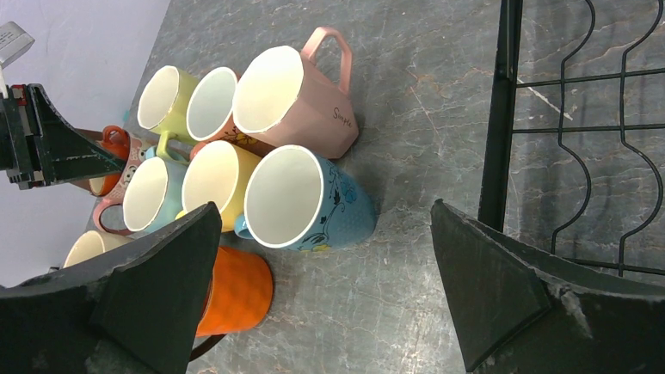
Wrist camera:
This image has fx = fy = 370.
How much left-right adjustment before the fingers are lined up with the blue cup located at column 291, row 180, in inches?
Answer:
1.2 inches to the left
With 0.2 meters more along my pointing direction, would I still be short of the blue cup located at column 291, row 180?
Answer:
No
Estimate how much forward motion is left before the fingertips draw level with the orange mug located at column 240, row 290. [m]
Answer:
Approximately 0.053 meters
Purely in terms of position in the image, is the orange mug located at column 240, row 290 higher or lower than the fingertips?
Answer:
Lower
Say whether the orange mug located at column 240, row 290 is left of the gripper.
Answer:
Yes
